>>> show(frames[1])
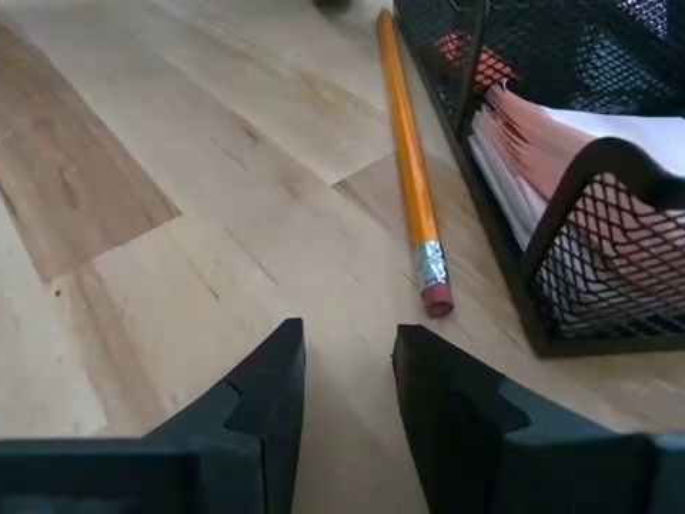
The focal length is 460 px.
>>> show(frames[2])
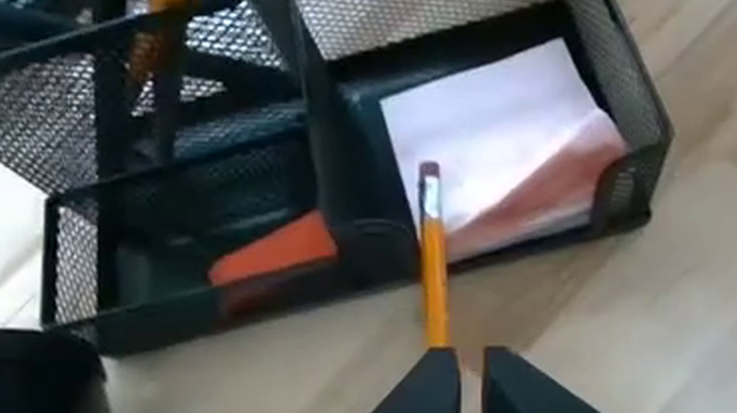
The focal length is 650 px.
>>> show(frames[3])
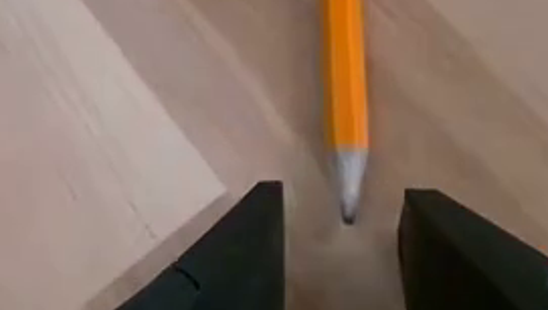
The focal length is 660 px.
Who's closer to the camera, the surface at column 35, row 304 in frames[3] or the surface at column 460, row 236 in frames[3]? surface at column 460, row 236 in frames[3]
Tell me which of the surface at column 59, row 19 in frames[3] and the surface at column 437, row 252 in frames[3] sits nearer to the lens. surface at column 437, row 252 in frames[3]
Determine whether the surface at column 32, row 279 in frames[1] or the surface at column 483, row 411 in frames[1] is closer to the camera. surface at column 483, row 411 in frames[1]
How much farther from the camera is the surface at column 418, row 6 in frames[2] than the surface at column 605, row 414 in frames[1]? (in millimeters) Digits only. 176
